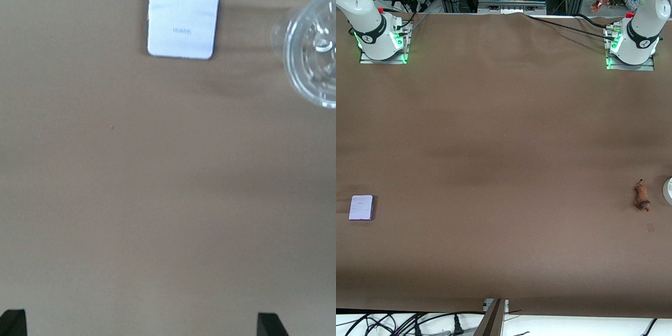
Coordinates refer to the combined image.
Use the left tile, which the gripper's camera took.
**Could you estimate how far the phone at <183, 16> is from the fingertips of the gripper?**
36.0cm.

